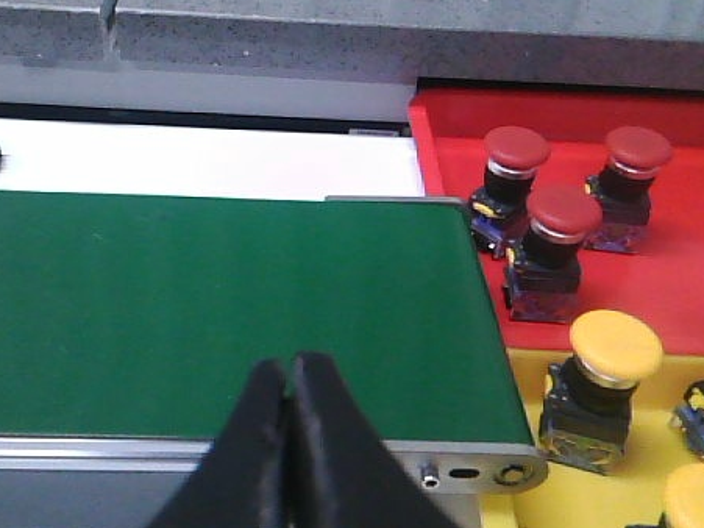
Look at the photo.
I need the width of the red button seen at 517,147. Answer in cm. 3.5 centimetres.
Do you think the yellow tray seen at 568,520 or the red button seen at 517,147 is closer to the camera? The yellow tray.
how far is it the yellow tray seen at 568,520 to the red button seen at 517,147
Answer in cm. 20.1 centimetres.
